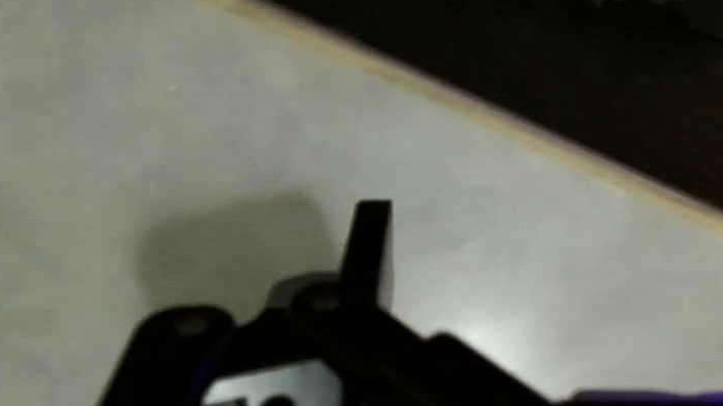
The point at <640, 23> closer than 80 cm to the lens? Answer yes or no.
no
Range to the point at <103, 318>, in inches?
roughly 18.4 in
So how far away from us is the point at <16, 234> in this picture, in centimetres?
roughly 45.7 cm
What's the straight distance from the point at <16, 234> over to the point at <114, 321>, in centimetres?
roughly 7.3 cm
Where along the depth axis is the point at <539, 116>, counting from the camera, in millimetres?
roughly 1253 mm
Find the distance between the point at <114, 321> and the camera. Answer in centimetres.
roughly 46.8 cm
